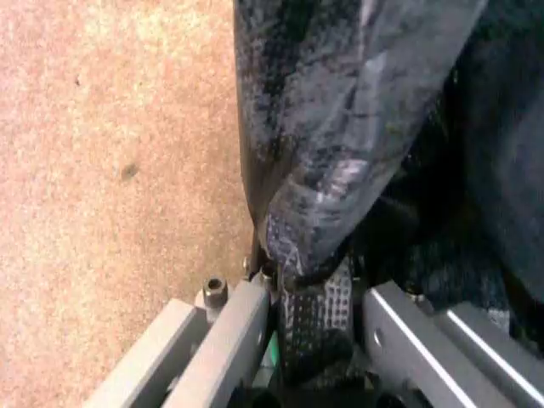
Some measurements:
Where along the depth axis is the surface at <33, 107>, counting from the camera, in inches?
That's 12.0 inches.
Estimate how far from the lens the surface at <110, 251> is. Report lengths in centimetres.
The camera is 30.3 centimetres from the surface at <110, 251>.
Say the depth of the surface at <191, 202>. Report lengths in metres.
That's 0.325 metres.
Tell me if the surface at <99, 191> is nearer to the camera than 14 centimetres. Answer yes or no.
No.
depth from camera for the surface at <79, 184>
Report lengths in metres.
0.305 metres.
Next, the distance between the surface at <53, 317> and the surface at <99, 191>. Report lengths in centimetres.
It's about 10.8 centimetres.
